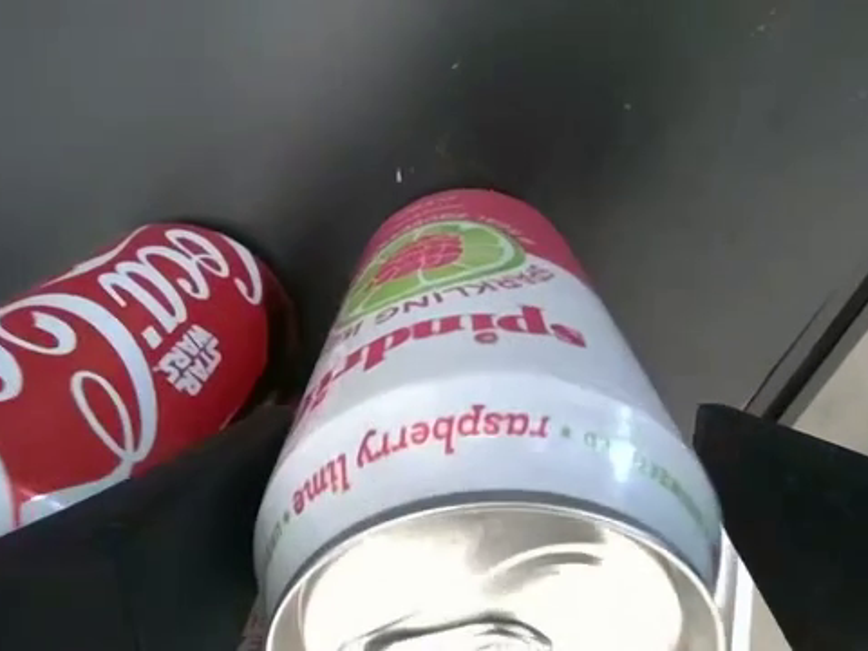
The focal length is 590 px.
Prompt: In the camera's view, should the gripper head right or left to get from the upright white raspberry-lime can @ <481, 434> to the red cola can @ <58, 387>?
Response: left

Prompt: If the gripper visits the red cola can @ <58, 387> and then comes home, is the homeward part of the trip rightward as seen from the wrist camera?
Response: yes

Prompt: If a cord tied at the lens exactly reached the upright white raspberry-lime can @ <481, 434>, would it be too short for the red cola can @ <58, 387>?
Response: yes

